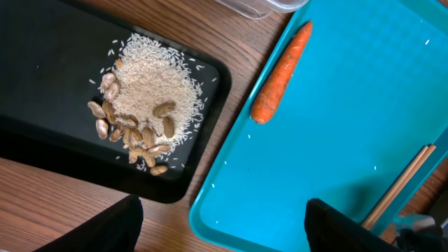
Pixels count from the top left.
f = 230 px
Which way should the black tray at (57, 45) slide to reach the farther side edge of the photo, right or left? right
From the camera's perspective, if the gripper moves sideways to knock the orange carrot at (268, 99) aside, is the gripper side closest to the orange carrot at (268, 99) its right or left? right
